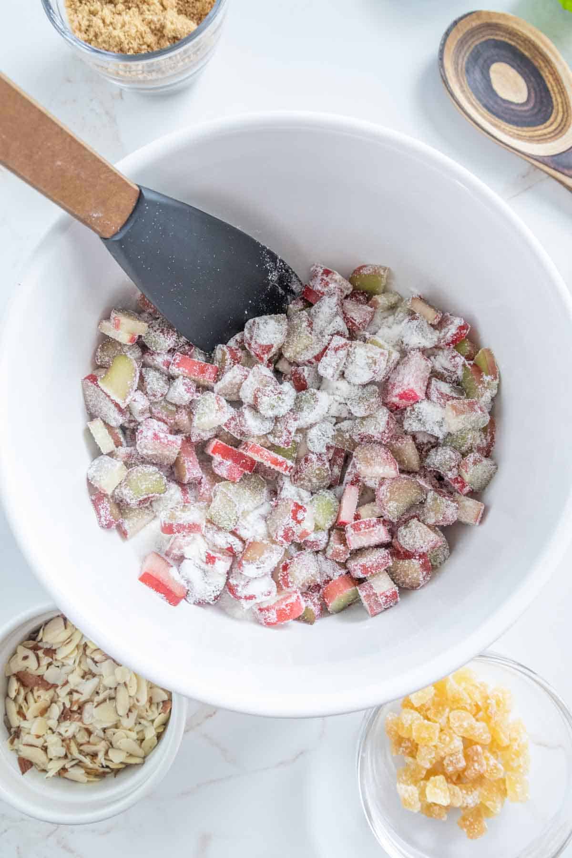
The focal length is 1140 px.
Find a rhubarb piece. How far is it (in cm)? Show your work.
Position in the image: (407, 381)
Edges: (393, 405), (423, 355)
Size in pixels = √((423 − 393)² + (405 − 355)²) = 58 px
True size ≈ 2.6 cm
Distance = focal length × true size ÷ size in pixels = 1140 × 2.6 ÷ 58 = 51.1 cm
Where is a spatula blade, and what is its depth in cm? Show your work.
Position in the image: (200, 270)
Edges: (123, 227), (280, 312)
Size in pixels = √((280 − 123)² + (312 − 227)²) = 179 px
True size ≈ 8.1 cm
Distance = focal length × true size ÷ size in pixels = 1140 × 8.1 ÷ 179 = 51.6 cm
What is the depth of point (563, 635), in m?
0.598
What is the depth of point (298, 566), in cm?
51.9
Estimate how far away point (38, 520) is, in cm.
47.9
